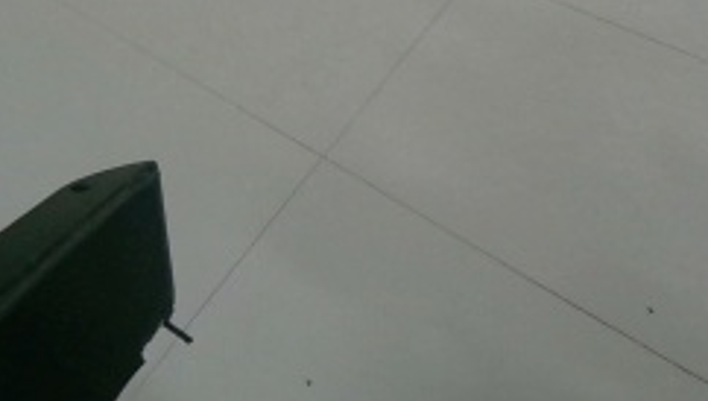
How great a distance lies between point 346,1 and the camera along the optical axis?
0.777 feet

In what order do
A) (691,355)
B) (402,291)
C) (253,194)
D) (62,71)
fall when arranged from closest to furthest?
(691,355)
(402,291)
(253,194)
(62,71)

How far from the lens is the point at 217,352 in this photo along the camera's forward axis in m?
0.192

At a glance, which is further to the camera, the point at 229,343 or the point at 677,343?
the point at 229,343

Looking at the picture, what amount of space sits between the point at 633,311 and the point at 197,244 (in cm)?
13.2

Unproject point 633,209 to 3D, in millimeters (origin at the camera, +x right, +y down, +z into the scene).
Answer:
(82, 3, 179)

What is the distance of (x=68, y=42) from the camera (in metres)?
0.259

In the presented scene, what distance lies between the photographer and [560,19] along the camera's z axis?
0.212 meters

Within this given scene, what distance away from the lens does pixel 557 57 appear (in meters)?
0.206

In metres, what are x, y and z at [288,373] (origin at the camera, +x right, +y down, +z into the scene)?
(-0.018, 0.048, 0.185)

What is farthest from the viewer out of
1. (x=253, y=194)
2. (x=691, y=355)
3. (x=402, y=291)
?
(x=253, y=194)

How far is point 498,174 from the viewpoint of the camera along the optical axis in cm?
19.4

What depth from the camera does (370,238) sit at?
0.641 feet

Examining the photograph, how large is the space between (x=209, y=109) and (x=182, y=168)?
0.023 meters

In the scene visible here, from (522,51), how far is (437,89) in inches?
1.27

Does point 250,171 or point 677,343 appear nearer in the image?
point 677,343

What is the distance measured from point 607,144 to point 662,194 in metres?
0.022

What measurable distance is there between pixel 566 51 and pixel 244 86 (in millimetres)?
114

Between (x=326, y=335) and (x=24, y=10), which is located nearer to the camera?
(x=326, y=335)

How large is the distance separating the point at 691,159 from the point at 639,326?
0.054 metres

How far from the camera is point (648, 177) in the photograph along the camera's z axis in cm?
18.2

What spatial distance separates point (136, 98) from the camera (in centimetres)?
23.9

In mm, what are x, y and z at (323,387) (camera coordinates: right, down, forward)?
(-8, 51, 181)
